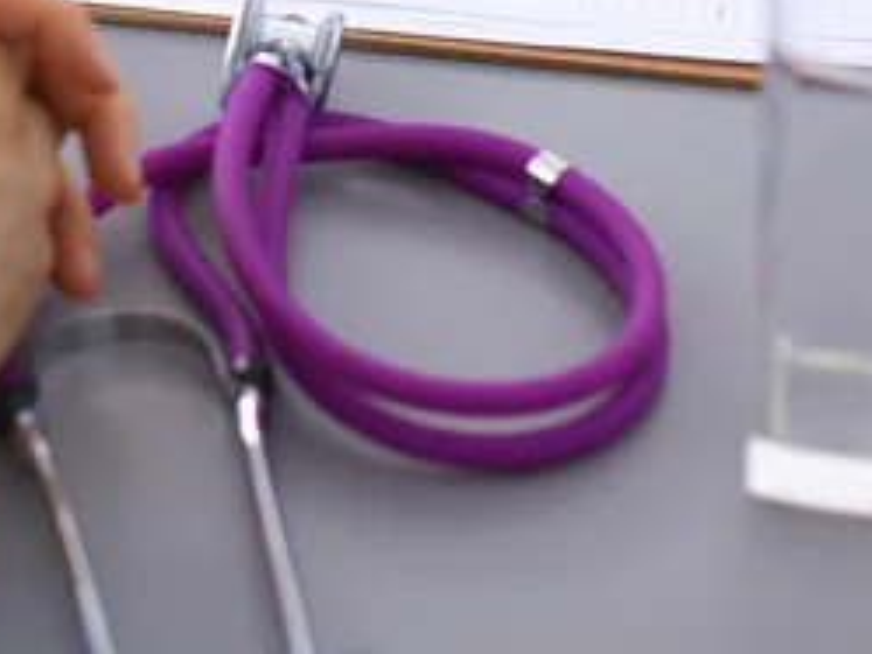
Q: Could you estimate how far the purple stethoscope tubing is from the camera? Round it.
A: ~87 cm
